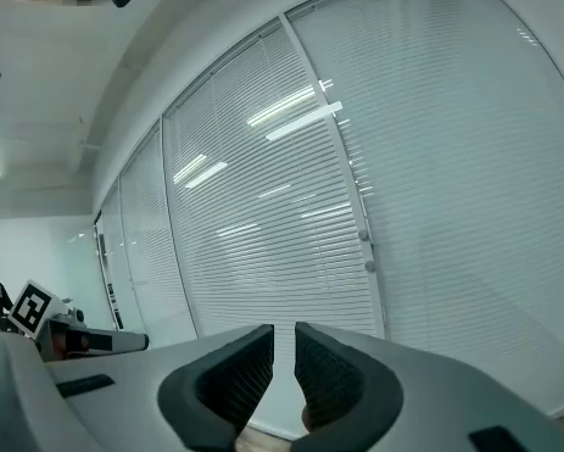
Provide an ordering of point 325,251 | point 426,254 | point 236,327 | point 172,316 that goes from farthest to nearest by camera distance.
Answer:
point 172,316 → point 236,327 → point 325,251 → point 426,254

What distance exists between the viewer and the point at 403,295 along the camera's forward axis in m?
0.557

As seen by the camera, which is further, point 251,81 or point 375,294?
point 251,81

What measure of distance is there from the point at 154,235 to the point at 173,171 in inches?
23.04

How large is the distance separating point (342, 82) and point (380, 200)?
513 millimetres

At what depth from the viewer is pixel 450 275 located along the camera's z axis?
480mm

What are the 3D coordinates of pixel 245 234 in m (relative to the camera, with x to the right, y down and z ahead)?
(-0.179, 0.041, 0.889)

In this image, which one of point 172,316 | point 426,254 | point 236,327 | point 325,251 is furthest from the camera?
point 172,316

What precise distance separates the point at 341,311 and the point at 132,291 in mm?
2365

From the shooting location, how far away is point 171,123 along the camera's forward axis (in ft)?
4.063

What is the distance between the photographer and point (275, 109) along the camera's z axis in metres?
0.792

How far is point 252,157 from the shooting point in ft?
2.818

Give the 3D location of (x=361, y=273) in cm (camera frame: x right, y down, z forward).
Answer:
(29.4, 17.5, 63.7)

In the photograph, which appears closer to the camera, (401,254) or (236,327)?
(401,254)

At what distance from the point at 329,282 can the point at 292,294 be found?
0.584 ft

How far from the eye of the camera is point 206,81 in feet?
3.486

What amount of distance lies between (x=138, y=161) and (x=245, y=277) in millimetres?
1709

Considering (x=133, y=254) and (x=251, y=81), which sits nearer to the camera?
(x=251, y=81)

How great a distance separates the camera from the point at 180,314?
123.3 cm

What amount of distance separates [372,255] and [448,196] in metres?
0.334

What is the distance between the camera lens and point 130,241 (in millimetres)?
1669

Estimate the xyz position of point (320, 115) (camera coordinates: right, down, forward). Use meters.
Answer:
(0.159, -0.459, 0.691)

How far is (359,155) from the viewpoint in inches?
24.51
